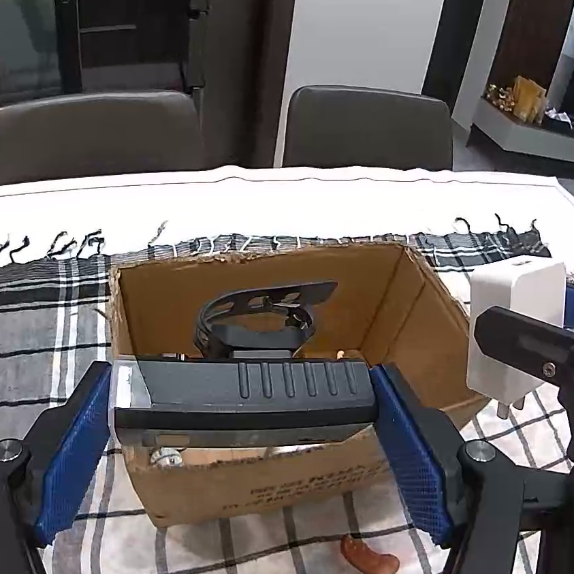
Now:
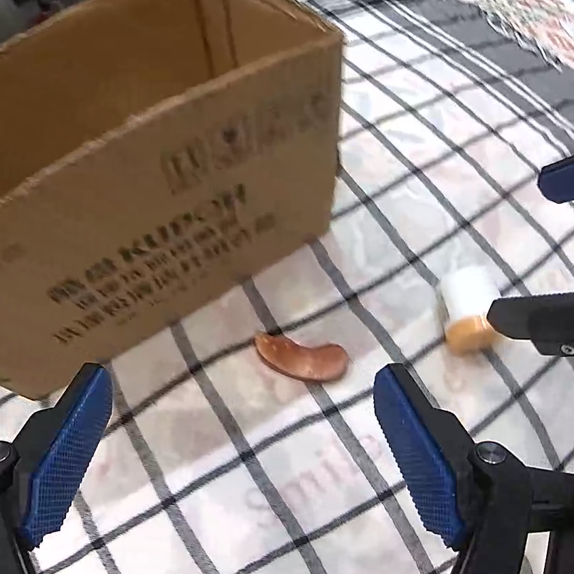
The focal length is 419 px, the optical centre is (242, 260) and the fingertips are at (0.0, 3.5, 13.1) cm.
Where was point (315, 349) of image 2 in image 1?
[380, 554]
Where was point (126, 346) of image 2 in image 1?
[246, 512]
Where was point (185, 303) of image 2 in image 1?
[301, 499]
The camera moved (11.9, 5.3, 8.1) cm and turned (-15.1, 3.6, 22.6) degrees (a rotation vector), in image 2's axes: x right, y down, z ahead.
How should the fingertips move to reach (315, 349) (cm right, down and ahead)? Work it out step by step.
Match in image 1: (380, 554)
Lens distortion: too large to triangulate
Estimated depth ≈ 23.5 cm
Right of the camera ≈ 4.2 cm
Down from the camera ≈ 5.1 cm
From the fingertips = (right, down, depth) - fingertips = (4.2, 5.1, 23.5) - (0.0, 3.5, 13.1) = (4.2, 1.6, 10.4) cm
Between the fingers? no
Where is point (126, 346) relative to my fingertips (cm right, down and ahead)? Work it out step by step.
Match in image 1: (246, 512)
Lens distortion: too large to triangulate
Estimated depth ≈ 25.0 cm
Right of the camera ≈ -7.2 cm
Down from the camera ≈ 5.4 cm
From the fingertips = (right, down, depth) - fingertips = (-7.2, 5.4, 25.0) - (0.0, 3.5, 13.1) = (-7.2, 1.9, 11.9) cm
Between the fingers? no
